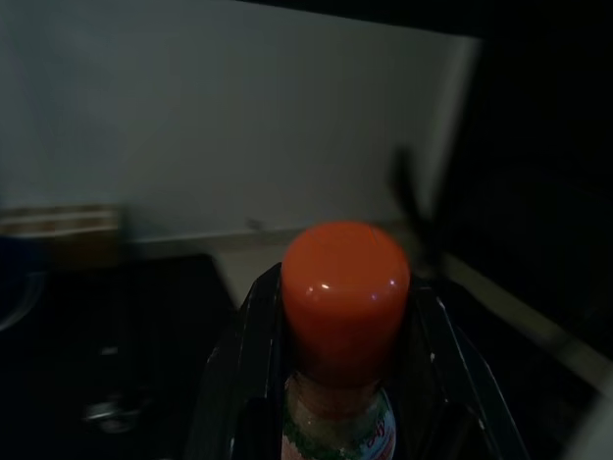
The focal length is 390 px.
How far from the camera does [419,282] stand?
86 millimetres

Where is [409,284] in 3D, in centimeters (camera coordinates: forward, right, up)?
(8.0, 2.1, -1.1)

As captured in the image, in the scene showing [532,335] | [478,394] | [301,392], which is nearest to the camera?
[478,394]

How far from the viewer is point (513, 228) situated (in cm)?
84.3

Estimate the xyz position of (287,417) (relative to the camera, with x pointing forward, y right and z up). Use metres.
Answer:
(0.101, -0.005, -0.048)

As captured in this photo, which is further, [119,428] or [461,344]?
[119,428]

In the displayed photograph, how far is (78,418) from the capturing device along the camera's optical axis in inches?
34.23

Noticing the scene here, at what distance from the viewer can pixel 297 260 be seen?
7.9cm

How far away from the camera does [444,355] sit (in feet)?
0.23

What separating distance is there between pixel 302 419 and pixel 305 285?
47 mm

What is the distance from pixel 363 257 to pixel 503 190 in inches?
35.38

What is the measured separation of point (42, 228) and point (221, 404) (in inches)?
47.86

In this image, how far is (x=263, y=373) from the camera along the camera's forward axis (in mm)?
65

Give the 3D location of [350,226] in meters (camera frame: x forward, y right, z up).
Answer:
(0.089, 0.010, 0.001)

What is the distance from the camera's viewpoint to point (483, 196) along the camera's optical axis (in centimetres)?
89.7

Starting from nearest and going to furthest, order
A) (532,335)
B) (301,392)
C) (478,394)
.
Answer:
1. (478,394)
2. (301,392)
3. (532,335)

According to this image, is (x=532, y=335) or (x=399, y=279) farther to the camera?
(x=532, y=335)

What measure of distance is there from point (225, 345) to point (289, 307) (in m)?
0.01

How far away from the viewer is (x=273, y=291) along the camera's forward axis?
80 mm

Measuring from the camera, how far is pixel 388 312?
74 mm

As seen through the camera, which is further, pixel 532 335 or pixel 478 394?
pixel 532 335
